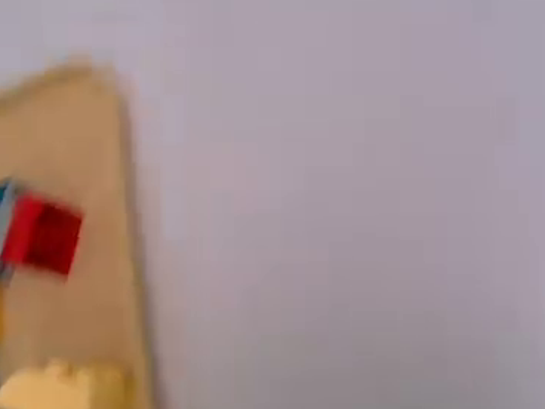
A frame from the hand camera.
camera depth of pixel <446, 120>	222 millimetres.
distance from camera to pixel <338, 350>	213 millimetres.
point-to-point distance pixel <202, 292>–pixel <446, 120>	116 millimetres.
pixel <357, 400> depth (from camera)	205 millimetres.
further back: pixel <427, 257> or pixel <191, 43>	Pixel <191, 43>.
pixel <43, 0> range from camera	319 millimetres.
